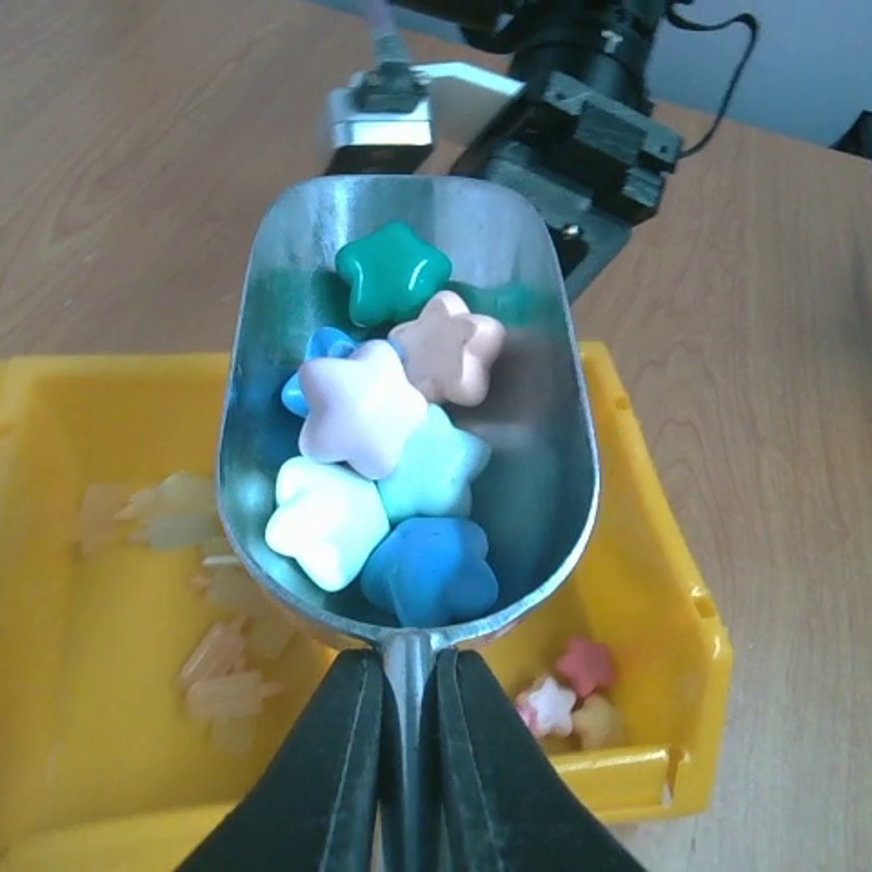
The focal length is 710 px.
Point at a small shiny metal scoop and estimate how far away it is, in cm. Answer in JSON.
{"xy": [535, 495], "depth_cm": 12.0}
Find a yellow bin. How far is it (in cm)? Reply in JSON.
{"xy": [42, 745], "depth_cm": 25.9}
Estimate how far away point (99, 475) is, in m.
0.309
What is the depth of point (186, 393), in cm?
28.1
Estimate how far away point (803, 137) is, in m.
0.644
